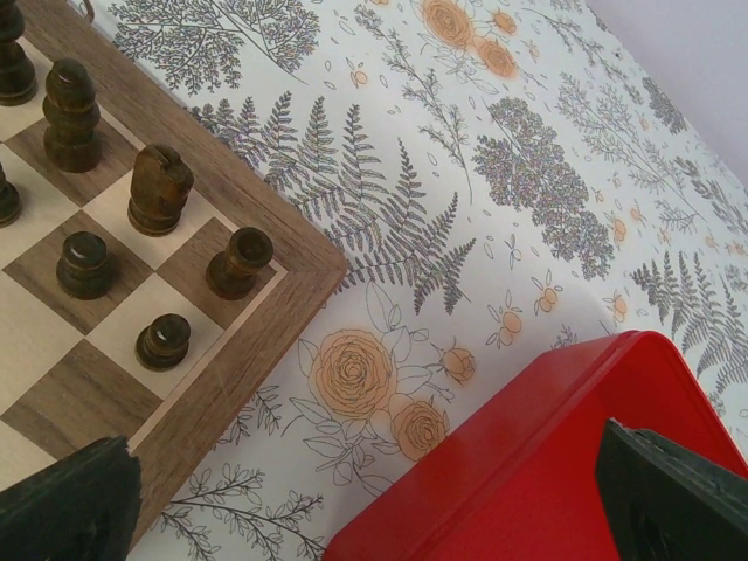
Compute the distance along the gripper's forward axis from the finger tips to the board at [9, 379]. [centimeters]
The board at [9, 379]: 4.1 centimeters.
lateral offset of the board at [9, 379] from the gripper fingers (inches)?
I'd say 4.1 inches left.
